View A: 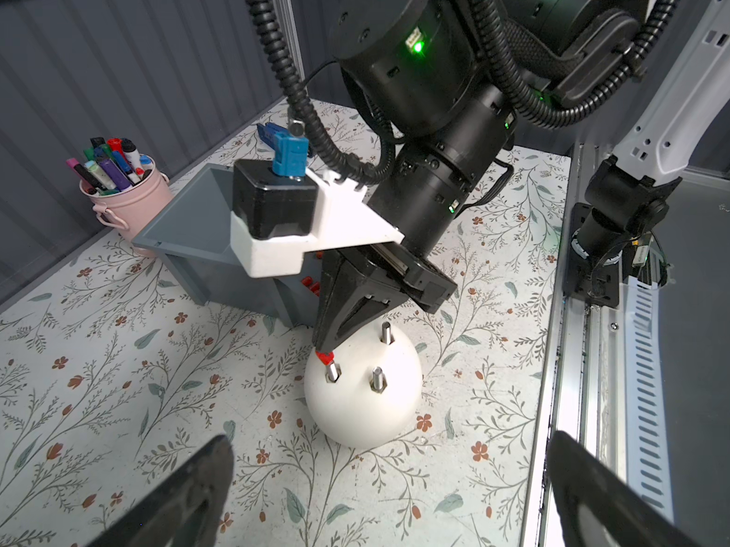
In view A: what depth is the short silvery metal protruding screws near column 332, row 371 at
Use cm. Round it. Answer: 27
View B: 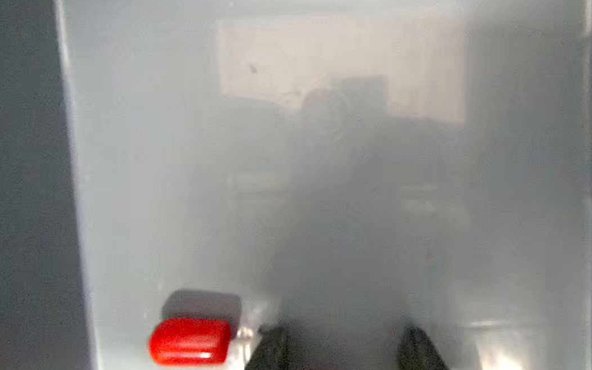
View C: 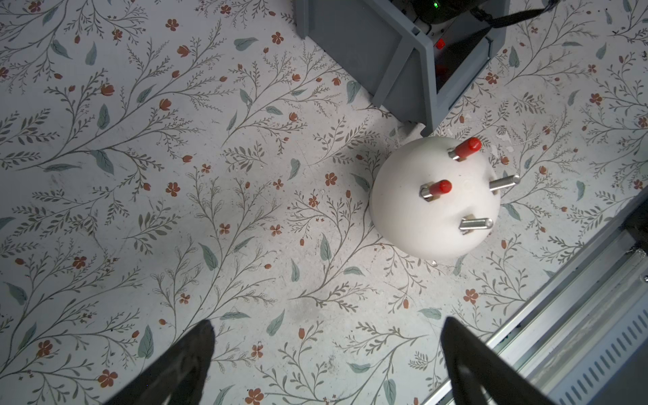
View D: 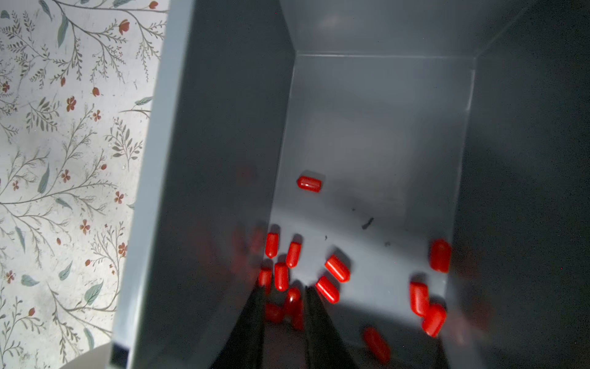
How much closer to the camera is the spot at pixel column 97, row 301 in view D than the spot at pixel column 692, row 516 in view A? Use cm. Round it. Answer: 7
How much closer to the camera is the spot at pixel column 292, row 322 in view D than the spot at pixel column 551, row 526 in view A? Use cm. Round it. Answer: 13
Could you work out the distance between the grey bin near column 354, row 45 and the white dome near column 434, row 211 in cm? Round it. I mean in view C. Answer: 20
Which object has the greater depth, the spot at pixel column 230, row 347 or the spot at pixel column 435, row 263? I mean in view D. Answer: spot at pixel column 435, row 263
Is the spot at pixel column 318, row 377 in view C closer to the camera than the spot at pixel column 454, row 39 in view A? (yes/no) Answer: No
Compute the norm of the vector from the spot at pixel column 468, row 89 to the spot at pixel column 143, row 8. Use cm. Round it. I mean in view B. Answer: 8
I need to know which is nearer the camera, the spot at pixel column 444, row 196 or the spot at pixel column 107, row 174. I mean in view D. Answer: spot at pixel column 444, row 196
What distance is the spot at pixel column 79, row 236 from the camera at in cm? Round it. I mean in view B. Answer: 11
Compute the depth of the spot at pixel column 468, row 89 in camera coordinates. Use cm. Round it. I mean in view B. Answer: 8
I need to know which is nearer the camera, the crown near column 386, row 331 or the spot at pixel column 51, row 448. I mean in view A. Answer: crown near column 386, row 331
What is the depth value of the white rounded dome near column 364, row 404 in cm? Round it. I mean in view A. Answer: 27
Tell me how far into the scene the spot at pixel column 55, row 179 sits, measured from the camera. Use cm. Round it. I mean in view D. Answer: 24
